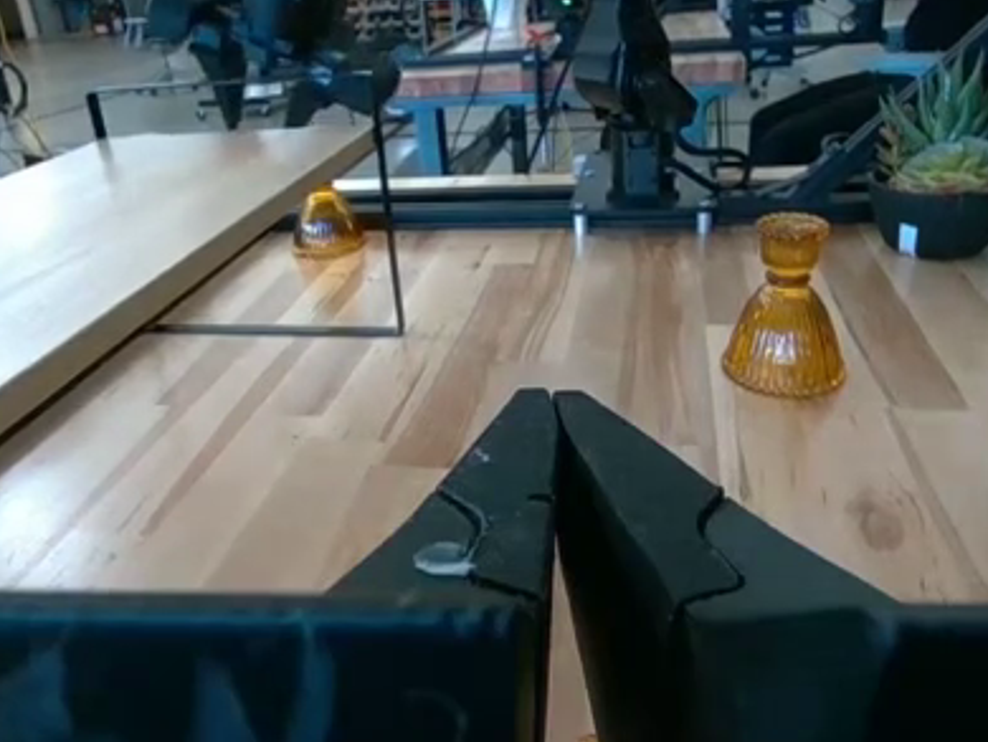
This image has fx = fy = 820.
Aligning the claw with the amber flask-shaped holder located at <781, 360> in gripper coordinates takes 158 millimetres right and 133 millimetres down.
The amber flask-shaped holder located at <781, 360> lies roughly 385 millimetres from the fingertips.
